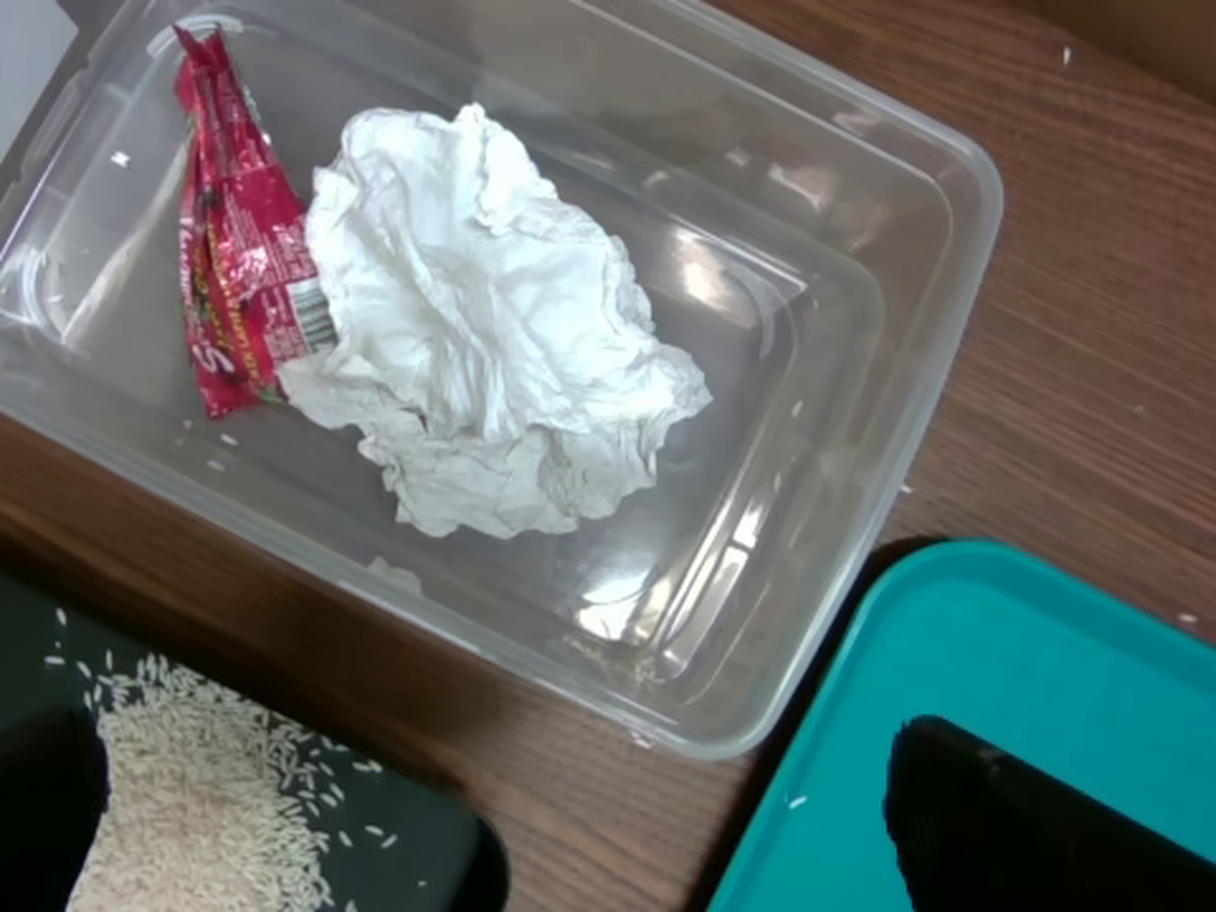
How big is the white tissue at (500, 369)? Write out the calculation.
Real span ≈ 16.3 cm
Edges: (317, 170), (619, 500)
Apparent span = √((619 − 317)² + (500 − 170)²) = 447 px
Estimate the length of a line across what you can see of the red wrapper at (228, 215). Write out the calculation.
Real span ≈ 4.4 cm
Edges: (180, 227), (298, 198)
Apparent span = √((298 − 180)² + (227 − 198)²) = 122 px
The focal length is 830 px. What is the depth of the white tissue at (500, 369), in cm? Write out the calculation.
Depth = focal length × real span / apparent span = 830 × 16.3 / 447 = 30.3 cm
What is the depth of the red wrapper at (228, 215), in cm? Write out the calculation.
Depth = focal length × real span / apparent span = 830 × 4.4 / 122 = 29.9 cm
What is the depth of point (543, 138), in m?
0.33
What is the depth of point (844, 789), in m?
0.31
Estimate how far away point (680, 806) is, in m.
0.31
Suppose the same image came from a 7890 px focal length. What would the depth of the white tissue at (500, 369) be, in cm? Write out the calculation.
Depth = focal length × real span / apparent span = 7890 × 16.3 / 447 = 287.7 cm
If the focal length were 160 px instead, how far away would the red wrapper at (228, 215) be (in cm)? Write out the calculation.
Depth = focal length × real span / apparent span = 160 × 4.4 / 122 = 5.8 cm
